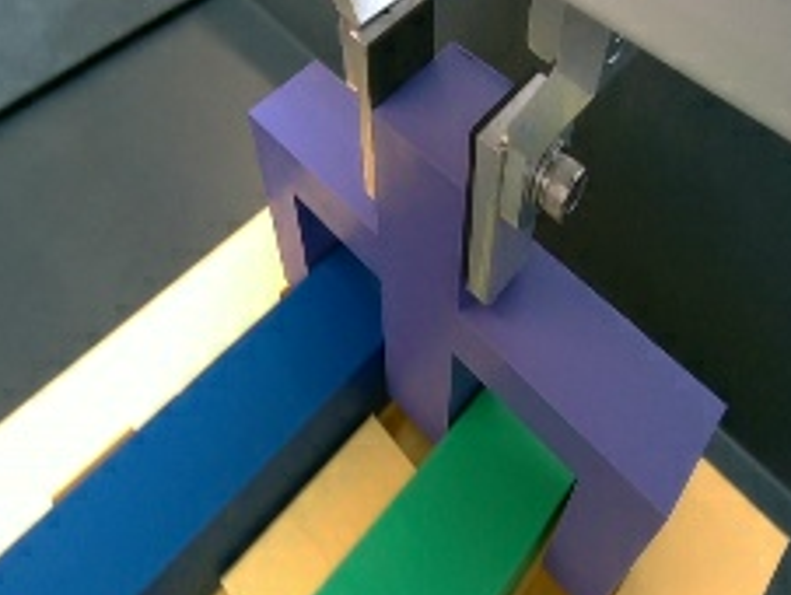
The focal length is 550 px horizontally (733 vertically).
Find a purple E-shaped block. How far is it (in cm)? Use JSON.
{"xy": [631, 425], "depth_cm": 13.0}
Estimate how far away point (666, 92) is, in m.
0.239
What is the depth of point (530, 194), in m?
0.113
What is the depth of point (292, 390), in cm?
18.7
